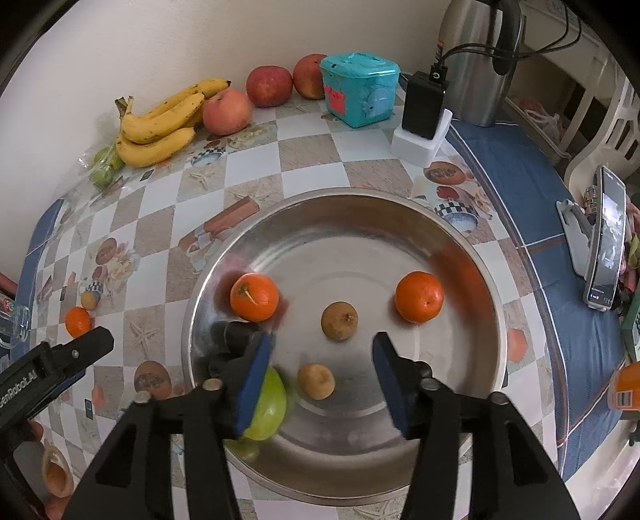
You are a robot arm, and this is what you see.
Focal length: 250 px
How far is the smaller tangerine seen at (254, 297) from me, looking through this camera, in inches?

7

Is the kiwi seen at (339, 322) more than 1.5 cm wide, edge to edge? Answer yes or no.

yes

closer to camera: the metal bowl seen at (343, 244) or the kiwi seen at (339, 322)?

kiwi

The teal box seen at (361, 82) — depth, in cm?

21

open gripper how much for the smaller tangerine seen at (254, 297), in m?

0.04

